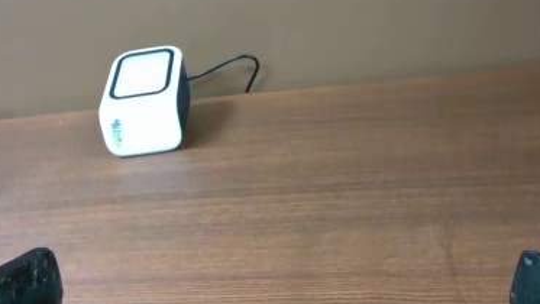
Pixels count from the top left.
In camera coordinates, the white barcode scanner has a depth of 52.3 centimeters.
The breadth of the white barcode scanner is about 9.8 centimeters.
